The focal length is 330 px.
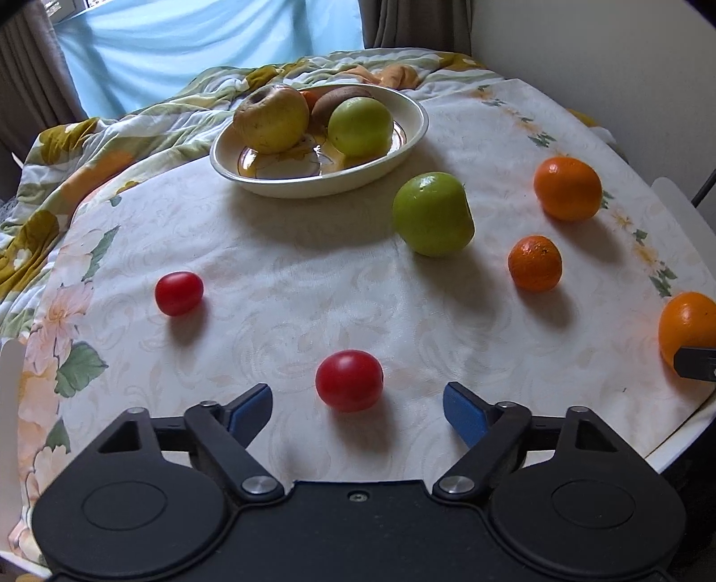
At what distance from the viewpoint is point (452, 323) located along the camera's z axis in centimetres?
18.6

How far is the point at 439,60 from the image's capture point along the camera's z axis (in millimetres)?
827

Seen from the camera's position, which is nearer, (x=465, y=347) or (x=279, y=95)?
(x=465, y=347)

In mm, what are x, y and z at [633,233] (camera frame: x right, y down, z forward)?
(239, -69, 211)

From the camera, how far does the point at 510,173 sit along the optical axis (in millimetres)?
255

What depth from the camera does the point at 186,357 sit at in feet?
0.62

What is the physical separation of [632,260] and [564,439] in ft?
0.72

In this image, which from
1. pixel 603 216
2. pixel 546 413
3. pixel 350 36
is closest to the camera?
pixel 546 413

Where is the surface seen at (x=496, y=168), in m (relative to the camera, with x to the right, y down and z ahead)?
(0.123, -0.128, 0.259)

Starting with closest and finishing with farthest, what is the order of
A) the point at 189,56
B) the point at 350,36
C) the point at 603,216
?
the point at 603,216, the point at 189,56, the point at 350,36

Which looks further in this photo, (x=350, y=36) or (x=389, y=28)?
(x=350, y=36)

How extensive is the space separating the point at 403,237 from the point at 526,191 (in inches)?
5.23

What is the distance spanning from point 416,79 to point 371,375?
3.031 feet

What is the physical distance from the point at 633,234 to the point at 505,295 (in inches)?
6.32

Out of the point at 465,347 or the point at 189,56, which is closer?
the point at 465,347

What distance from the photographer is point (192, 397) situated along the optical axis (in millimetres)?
175

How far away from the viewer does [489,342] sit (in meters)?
0.18

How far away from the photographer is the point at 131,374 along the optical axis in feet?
0.61

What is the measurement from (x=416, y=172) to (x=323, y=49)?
1385 mm

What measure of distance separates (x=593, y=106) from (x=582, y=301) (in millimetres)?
860

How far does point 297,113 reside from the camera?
0.817ft

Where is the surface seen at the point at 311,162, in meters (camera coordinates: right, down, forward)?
(-0.041, -0.131, 0.270)

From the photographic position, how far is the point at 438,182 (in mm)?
180
